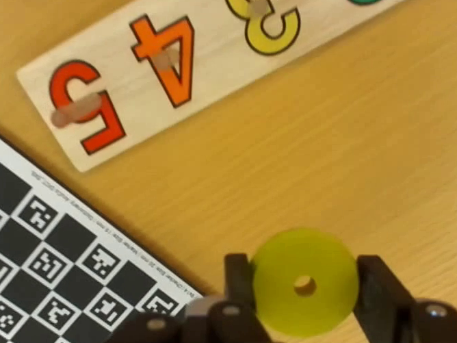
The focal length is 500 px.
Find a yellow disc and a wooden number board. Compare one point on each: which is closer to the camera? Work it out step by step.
Yellow disc: pixel (304, 264), depth ≈ 15.7 cm
Wooden number board: pixel (225, 22), depth ≈ 21.8 cm
Comparison: 15.7 < 21.8
Closer: yellow disc
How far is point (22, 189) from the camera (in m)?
0.250
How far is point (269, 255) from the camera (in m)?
0.157
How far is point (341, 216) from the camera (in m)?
0.264
